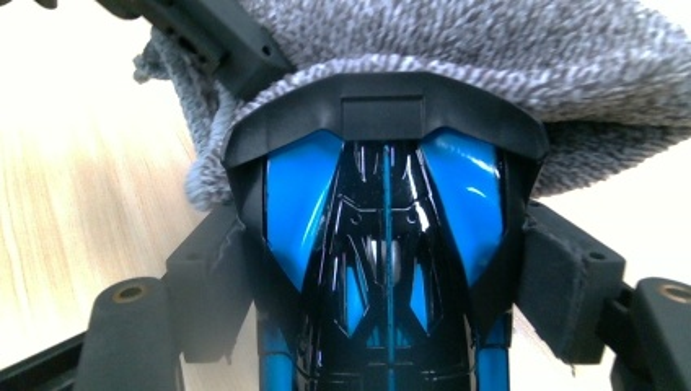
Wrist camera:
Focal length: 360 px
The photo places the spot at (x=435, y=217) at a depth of 7.5 cm.
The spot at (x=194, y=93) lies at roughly 10.9 cm from the camera.
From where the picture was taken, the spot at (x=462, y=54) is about 9.4 cm away.
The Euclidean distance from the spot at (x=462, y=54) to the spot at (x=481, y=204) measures 4.4 cm.
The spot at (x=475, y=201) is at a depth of 7.4 cm.
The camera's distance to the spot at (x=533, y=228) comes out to 7.5 cm.
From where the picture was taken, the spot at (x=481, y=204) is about 7.4 cm away.
